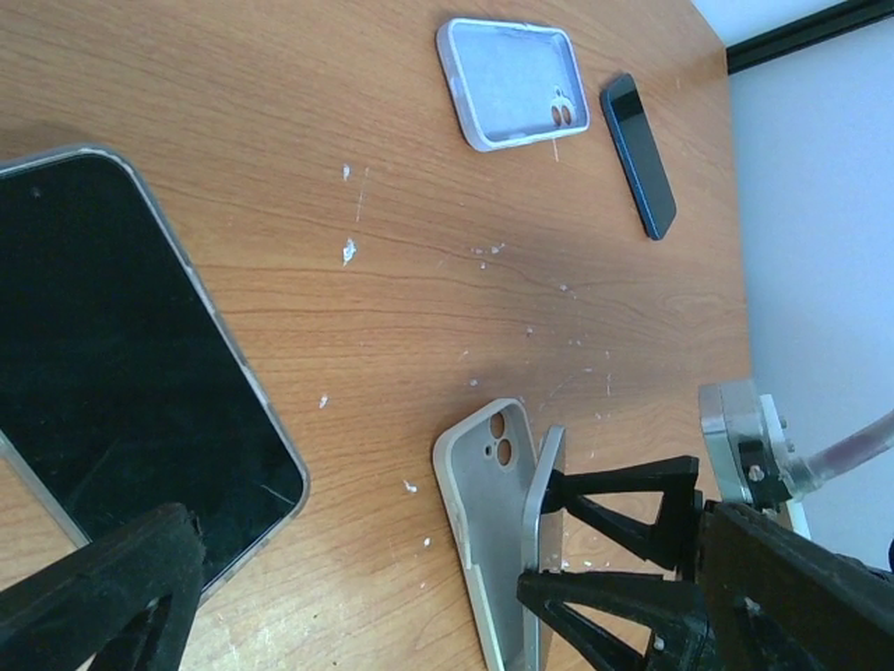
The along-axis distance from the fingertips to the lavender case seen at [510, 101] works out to thirty-two centimetres.
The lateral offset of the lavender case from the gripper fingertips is four centimetres right.
